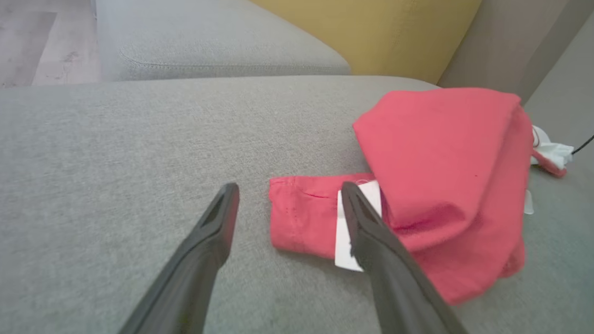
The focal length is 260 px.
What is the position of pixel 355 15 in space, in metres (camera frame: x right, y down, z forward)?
(0.158, -0.412, 0.703)

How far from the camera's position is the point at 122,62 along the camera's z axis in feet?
1.396

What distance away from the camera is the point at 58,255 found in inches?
4.41

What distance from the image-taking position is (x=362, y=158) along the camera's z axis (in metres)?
0.229

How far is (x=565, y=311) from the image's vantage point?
0.555 ft

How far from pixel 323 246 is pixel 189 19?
24.07 inches

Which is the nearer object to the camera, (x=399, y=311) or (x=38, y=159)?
(x=399, y=311)

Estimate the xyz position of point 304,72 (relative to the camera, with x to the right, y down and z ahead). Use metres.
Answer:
(0.017, -0.213, 0.582)

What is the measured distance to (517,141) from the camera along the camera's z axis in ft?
0.721

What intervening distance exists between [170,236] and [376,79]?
453 mm

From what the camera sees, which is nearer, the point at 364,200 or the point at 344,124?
the point at 364,200

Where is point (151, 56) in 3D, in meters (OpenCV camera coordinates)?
(-0.250, -0.191, 0.430)

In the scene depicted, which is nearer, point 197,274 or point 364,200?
point 197,274

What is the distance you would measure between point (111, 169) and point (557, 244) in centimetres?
35.5

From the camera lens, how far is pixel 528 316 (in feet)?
0.513

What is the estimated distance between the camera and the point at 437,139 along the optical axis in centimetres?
18.4

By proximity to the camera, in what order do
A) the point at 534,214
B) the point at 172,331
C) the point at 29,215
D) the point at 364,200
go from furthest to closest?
1. the point at 534,214
2. the point at 29,215
3. the point at 364,200
4. the point at 172,331

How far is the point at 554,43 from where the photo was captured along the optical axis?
0.685m

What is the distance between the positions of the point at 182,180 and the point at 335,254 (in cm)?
10.5

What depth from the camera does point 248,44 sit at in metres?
0.538

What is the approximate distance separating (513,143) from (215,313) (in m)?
0.255

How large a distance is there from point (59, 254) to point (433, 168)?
0.204 metres

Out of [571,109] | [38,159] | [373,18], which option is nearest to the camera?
[38,159]
